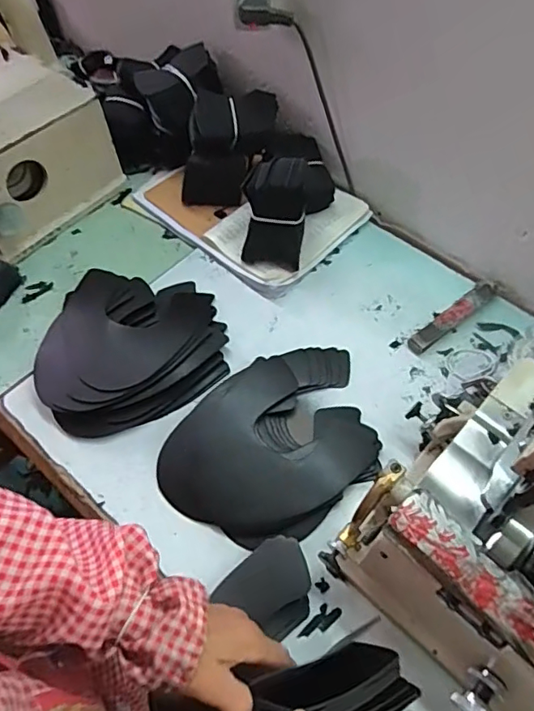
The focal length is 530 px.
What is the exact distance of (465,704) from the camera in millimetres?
426

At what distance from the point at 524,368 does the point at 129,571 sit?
0.377 m

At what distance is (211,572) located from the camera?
52.8 centimetres

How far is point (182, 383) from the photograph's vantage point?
631 millimetres

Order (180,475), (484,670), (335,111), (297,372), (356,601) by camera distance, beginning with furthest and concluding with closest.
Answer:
(335,111) → (297,372) → (180,475) → (356,601) → (484,670)

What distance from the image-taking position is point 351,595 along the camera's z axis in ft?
1.705

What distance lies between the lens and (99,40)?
110.5 cm

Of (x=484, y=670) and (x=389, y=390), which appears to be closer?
(x=484, y=670)

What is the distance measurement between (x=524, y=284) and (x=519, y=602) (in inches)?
16.88

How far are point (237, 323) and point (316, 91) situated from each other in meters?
0.331

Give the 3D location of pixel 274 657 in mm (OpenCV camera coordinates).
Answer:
(6, 232, 410)

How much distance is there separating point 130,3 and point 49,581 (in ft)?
3.415

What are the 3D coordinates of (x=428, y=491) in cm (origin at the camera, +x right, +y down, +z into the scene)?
(13.1, 11.0, 42.7)

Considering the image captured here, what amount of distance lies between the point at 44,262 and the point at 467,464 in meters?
0.622

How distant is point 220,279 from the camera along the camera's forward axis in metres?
0.730

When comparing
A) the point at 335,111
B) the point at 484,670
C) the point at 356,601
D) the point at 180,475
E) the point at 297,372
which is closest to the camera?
the point at 484,670

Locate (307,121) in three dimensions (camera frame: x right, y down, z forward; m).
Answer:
(0.058, -0.332, 0.758)

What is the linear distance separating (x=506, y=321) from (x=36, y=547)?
0.585m

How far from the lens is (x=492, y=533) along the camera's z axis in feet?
1.326

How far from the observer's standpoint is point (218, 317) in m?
0.695

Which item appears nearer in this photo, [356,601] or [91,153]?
[356,601]

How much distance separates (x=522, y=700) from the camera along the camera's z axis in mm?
429

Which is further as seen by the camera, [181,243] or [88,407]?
[181,243]
